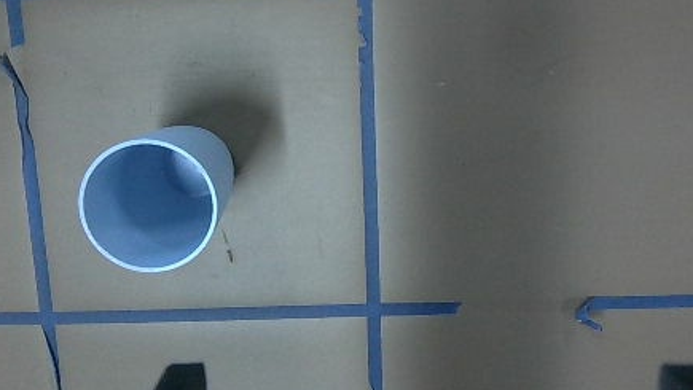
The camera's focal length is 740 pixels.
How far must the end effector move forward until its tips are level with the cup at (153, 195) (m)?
0.34 m.
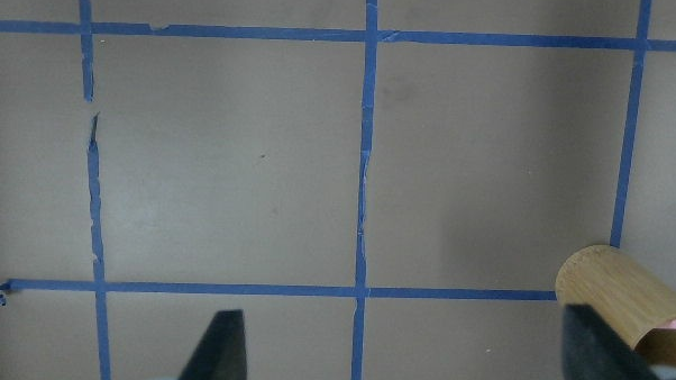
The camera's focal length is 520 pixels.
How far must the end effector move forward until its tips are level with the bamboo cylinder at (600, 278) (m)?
0.27 m.
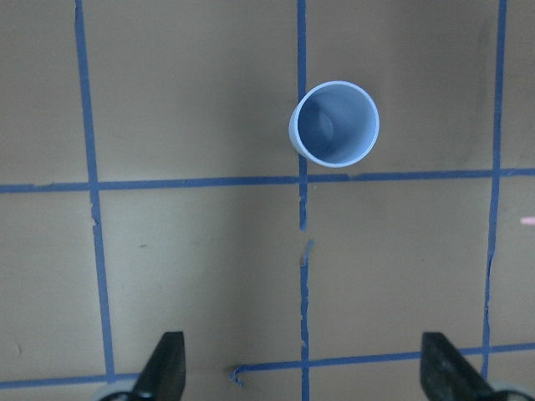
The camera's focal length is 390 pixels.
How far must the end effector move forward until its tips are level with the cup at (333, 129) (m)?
0.31 m.
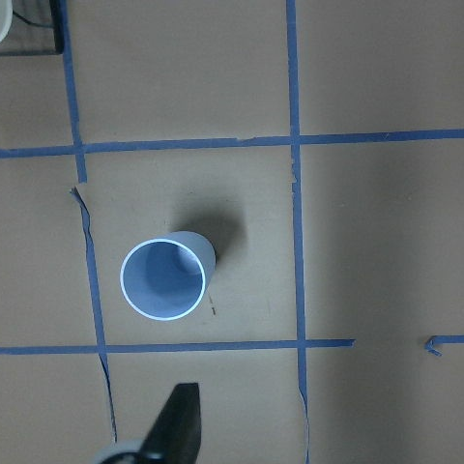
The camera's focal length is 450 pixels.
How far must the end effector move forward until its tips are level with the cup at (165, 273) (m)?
0.34 m.
